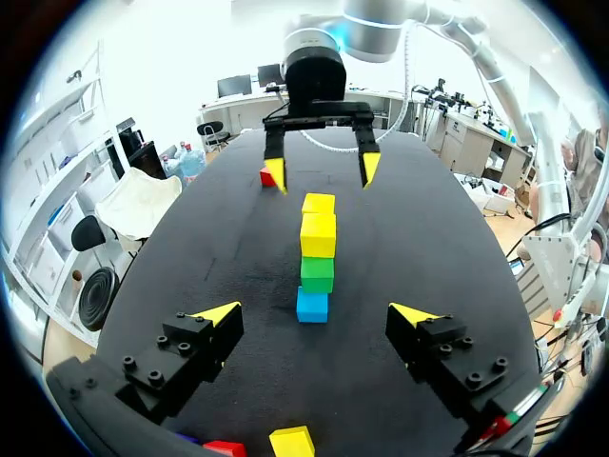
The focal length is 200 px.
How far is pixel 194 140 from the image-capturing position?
2.266 metres

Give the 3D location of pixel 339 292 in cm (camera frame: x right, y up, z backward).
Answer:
(3.0, -7.1, -23.0)

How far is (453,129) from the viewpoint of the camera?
144.1 centimetres

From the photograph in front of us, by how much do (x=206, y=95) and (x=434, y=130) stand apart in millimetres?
3250

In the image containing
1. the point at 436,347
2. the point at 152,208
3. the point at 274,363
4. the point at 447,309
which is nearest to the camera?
the point at 436,347

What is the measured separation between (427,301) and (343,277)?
11.5cm

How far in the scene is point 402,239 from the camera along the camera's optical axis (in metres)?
0.284

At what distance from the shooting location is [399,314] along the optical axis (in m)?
0.092

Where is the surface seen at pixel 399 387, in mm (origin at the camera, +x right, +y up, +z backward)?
(87, -158, -144)

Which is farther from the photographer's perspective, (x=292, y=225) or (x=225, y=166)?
(x=225, y=166)

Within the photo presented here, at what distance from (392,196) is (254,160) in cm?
35.4

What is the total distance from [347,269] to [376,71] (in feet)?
9.666

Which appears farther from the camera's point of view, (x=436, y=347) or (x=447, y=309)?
(x=447, y=309)

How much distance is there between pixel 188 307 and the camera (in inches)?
8.32

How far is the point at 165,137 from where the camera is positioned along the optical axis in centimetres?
172.0

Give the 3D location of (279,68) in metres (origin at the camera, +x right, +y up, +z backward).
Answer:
(-0.494, 2.356, -2.122)

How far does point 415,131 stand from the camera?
2.279 meters

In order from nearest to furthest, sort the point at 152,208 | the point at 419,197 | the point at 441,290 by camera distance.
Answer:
the point at 441,290 < the point at 419,197 < the point at 152,208

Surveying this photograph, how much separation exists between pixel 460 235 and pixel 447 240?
36 millimetres

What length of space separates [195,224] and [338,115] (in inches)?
11.70

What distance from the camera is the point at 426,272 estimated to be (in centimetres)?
24.1

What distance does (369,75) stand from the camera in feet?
6.697

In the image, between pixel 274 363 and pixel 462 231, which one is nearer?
pixel 274 363
